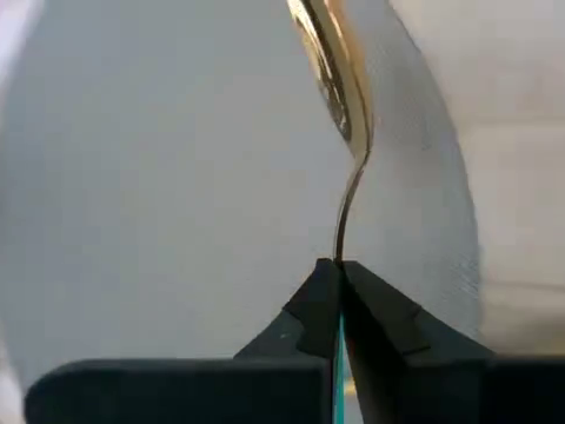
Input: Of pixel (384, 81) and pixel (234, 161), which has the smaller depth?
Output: pixel (384, 81)
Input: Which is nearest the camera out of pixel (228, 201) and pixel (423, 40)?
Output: pixel (423, 40)
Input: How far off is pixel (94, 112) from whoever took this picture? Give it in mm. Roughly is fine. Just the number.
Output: 252
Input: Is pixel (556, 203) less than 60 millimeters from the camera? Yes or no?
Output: No
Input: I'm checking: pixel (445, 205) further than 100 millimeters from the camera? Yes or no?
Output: Yes
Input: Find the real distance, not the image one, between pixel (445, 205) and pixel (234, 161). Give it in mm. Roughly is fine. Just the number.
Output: 99
